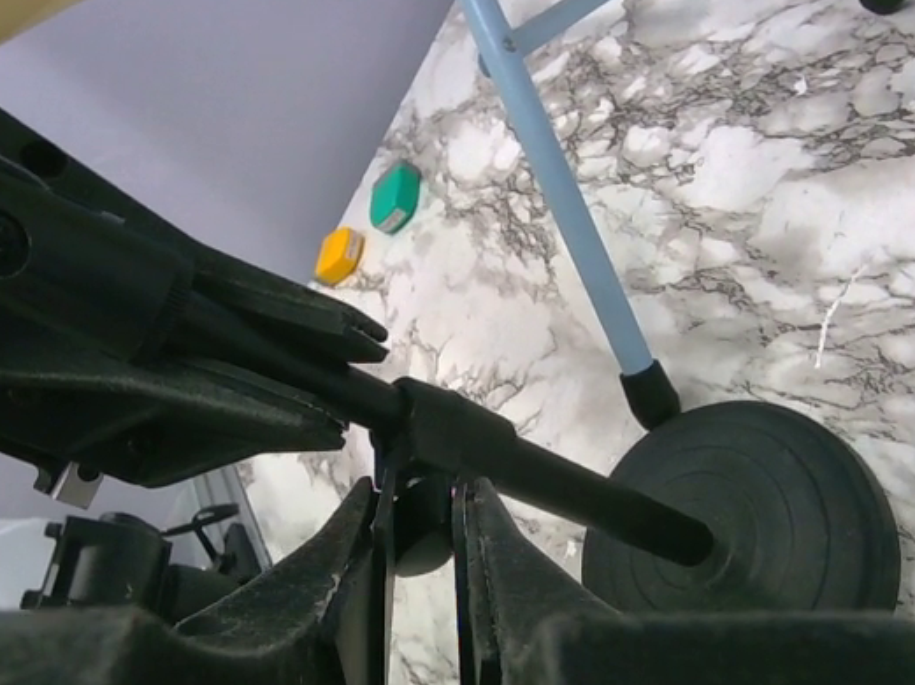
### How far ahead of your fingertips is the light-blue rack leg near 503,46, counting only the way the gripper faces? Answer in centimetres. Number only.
16.6

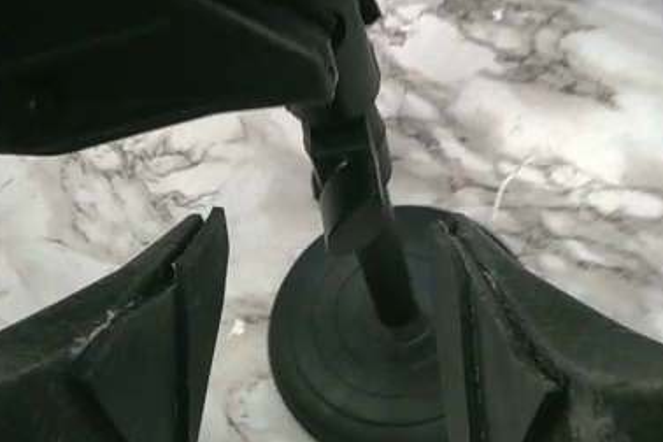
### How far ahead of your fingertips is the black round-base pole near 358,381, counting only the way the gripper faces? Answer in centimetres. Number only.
2.1

